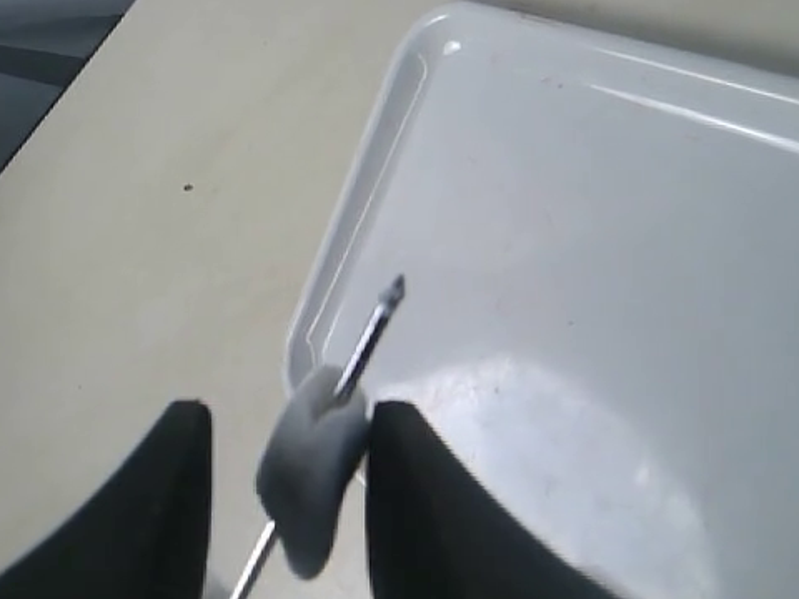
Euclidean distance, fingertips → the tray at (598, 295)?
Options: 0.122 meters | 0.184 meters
0.184 meters
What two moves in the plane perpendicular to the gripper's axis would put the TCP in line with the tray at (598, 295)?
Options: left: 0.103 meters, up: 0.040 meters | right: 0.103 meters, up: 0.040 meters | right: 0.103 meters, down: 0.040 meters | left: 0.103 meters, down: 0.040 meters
right: 0.103 meters, down: 0.040 meters
